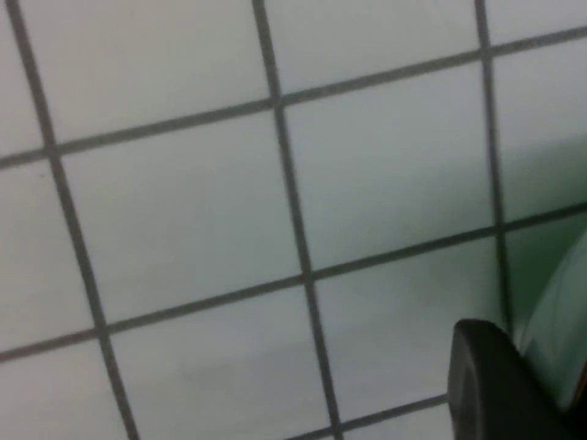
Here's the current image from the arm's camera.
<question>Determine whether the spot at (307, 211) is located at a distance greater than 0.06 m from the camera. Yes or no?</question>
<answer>Yes.</answer>
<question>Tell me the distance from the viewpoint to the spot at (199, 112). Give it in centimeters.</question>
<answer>That's 10.9 cm.</answer>
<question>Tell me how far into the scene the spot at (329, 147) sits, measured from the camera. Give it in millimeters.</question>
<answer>The camera is 113 mm from the spot at (329, 147).</answer>
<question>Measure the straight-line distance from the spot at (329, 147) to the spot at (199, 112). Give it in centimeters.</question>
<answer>Roughly 2.7 cm.</answer>
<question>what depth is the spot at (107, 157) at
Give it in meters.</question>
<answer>0.108 m from the camera.</answer>
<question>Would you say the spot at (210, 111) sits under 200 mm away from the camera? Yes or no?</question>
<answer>Yes.</answer>
